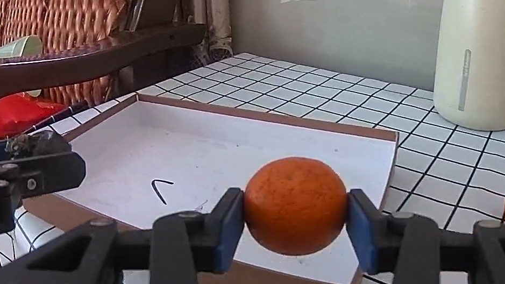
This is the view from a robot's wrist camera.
Which half of the frame is the worse place to drop a tool that must not touch the cream thermos jug at (x=486, y=42), left or right?
A) left B) right

B

If the camera image were flipped horizontally, on which side of the cream thermos jug at (x=486, y=42) would the orange fruit at (x=294, y=199) appear, left or right?
A) right B) left

A

With pixel columns counted from the left edge, is the cardboard box at (x=157, y=156)'s column minus the centre column negative or positive?
A) positive B) negative

B

